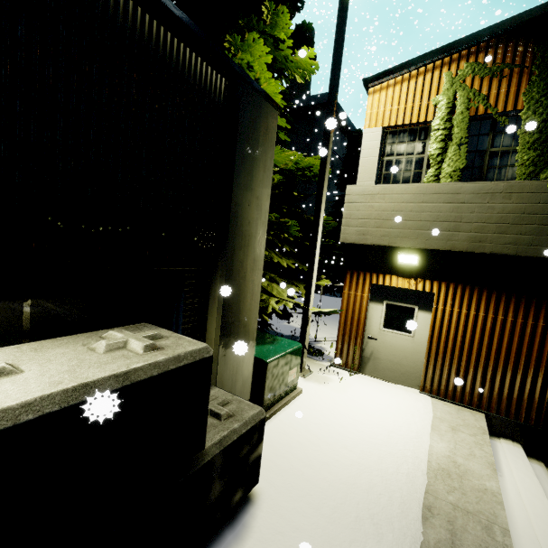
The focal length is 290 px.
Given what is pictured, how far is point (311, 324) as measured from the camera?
12919mm

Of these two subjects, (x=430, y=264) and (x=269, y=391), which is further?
(x=430, y=264)

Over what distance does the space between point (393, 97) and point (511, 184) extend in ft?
11.4

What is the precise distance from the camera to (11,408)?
1360mm

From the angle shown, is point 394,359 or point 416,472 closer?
point 416,472

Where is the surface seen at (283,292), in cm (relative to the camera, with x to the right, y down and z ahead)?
(27, 52, 763)

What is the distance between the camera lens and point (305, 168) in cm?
697

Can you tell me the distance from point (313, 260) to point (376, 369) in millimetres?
3482

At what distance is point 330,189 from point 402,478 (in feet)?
88.6

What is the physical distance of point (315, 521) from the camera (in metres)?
3.16

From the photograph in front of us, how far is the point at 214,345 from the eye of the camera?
4.00 meters

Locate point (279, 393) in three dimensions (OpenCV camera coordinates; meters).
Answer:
(0.11, 2.27, 5.42)

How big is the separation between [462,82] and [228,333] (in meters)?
7.47

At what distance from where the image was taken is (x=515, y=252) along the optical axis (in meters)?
5.90

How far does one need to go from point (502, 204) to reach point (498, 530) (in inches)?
221

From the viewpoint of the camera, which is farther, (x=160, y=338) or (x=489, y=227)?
(x=489, y=227)

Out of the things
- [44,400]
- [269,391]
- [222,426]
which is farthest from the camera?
[269,391]

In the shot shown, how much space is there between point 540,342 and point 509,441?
2215mm

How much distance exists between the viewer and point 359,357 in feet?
25.5

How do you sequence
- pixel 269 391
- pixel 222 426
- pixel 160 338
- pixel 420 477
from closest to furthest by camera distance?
pixel 160 338 < pixel 222 426 < pixel 420 477 < pixel 269 391

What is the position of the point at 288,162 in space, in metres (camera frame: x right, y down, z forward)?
(0.32, -2.42, 6.34)

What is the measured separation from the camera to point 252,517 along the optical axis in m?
3.13

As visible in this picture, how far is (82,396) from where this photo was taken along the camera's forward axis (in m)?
1.59
